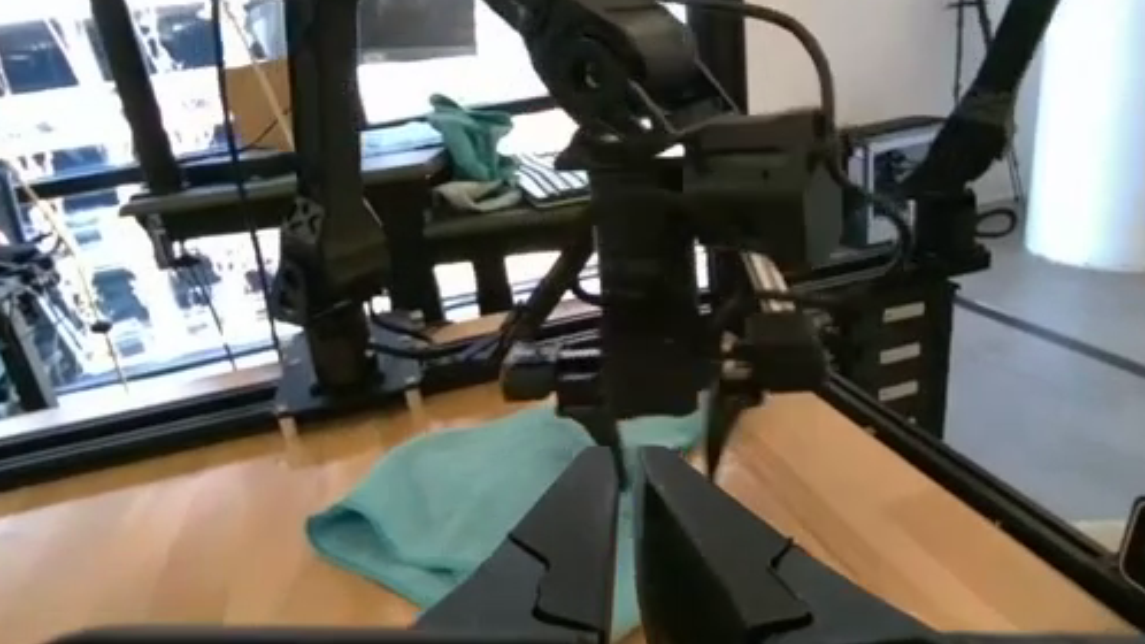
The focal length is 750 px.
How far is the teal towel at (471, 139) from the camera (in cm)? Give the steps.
Real size ≈ 11.0 cm
Edges: (460, 180), (480, 111)
Apparent size = √((480 - 460)² + (180 - 111)²) = 72 px
Depth = focal length · real size / apparent size = 750 · 11.0 / 72 = 114.6 cm
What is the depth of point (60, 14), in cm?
264.2
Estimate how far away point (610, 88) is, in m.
0.37
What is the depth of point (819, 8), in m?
3.03
